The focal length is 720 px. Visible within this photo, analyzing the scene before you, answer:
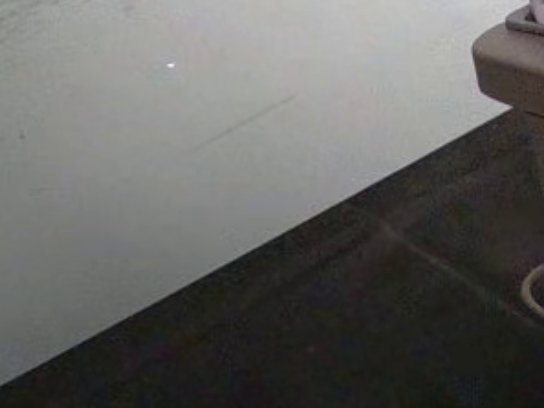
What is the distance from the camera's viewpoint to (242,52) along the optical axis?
0.722 m

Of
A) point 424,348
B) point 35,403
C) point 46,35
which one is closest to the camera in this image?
point 424,348

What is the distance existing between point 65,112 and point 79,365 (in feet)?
1.080

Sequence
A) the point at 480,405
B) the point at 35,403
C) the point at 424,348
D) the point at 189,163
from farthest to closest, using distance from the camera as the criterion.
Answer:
the point at 189,163 → the point at 35,403 → the point at 424,348 → the point at 480,405

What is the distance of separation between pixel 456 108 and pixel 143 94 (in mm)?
379

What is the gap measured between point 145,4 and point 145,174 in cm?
17.1

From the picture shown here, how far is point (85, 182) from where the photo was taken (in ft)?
2.302

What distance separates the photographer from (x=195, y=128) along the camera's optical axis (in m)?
0.730

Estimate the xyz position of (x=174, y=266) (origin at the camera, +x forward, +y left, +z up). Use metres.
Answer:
(0.781, 0.106, -0.067)

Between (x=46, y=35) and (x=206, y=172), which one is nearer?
(x=46, y=35)

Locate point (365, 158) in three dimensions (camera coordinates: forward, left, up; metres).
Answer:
(0.834, -0.104, 0.053)

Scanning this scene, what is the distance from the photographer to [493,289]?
1.221ft

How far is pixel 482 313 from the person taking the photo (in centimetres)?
36.1

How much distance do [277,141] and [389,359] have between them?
1.473 ft

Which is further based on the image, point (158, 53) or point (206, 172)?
point (206, 172)

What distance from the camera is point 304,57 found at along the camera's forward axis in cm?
75.4

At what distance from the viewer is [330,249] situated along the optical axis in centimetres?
42.5

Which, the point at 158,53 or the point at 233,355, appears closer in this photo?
the point at 233,355

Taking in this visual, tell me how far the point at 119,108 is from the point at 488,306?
43.5 centimetres

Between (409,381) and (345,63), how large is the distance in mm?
494

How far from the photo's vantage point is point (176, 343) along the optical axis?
0.398 meters

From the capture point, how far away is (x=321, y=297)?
39.7 centimetres

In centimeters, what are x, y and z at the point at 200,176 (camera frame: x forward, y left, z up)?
(75.4, 7.6, 2.9)
